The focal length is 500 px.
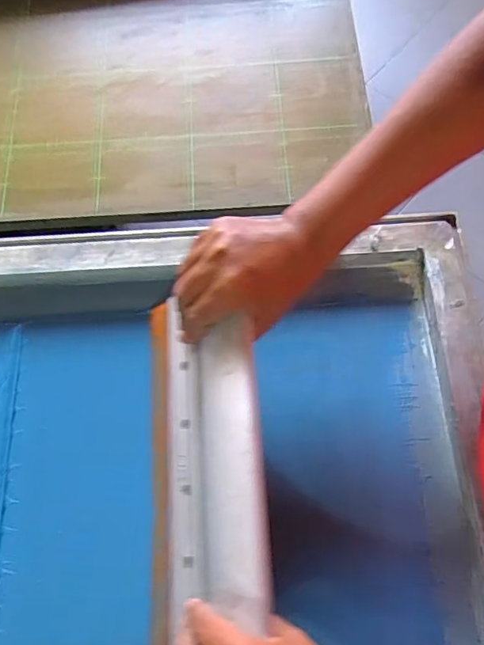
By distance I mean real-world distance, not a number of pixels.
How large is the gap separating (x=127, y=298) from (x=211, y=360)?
14.8 cm

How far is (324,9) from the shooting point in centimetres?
65.2

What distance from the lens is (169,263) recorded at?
47.7 centimetres

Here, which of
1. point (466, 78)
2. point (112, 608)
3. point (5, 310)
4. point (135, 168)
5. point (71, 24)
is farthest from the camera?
point (71, 24)

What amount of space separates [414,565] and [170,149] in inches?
18.72

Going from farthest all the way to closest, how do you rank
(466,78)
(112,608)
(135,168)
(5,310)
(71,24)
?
1. (71,24)
2. (135,168)
3. (5,310)
4. (112,608)
5. (466,78)

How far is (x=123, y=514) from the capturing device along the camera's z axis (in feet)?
1.421

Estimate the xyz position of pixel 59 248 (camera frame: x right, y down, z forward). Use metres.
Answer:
(-0.175, -0.069, 0.480)

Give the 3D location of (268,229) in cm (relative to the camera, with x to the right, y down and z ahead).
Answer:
(2.0, -7.1, 39.2)

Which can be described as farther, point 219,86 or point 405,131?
point 219,86

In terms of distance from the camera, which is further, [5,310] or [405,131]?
[5,310]

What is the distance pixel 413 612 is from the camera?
381 millimetres

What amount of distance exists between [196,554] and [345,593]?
129 millimetres

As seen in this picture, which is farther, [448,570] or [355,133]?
[355,133]

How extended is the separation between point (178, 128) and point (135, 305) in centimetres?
22.4

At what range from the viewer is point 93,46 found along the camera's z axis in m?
0.607

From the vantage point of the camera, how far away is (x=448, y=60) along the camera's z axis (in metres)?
0.349

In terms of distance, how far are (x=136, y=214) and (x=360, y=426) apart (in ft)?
1.029

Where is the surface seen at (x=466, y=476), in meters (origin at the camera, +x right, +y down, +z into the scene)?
(0.187, 0.130, 0.413)

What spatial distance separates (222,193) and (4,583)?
0.414 meters

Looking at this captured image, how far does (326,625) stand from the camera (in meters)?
0.371

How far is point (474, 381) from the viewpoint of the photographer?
0.424m

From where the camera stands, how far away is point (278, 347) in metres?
0.453
